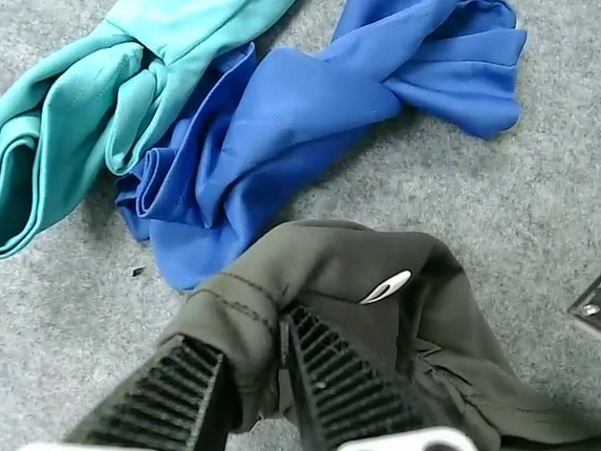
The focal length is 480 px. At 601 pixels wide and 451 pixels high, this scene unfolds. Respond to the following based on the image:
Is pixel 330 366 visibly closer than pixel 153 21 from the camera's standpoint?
Yes

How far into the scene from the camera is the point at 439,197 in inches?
10.40

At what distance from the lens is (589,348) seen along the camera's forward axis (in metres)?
0.248

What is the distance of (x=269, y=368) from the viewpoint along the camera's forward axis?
11.8 centimetres

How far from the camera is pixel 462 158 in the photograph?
0.267m

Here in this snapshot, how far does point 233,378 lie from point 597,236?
228 millimetres

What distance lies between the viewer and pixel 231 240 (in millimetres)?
240

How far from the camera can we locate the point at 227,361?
0.348 ft

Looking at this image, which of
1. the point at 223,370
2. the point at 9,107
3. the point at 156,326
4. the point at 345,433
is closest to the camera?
the point at 345,433

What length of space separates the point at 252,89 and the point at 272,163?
0.034 meters

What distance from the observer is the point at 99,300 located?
26.3cm

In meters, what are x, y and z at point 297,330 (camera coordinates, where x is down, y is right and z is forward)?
(0.025, -0.001, 0.112)

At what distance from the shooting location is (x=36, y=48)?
286mm

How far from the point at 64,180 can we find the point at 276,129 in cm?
10.2

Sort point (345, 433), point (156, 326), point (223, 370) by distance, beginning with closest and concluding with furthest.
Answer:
1. point (345, 433)
2. point (223, 370)
3. point (156, 326)

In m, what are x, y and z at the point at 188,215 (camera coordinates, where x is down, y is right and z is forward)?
(-0.005, -0.056, 0.236)

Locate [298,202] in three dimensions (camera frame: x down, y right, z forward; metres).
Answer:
(-0.013, -0.001, 0.267)

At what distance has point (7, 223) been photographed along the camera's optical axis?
0.705ft

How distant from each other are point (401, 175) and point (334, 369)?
18.6cm

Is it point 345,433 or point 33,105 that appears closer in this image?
point 345,433

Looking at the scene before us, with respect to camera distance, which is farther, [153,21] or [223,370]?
[153,21]

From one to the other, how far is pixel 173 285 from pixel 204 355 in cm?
15.6

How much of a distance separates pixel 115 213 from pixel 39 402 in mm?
110
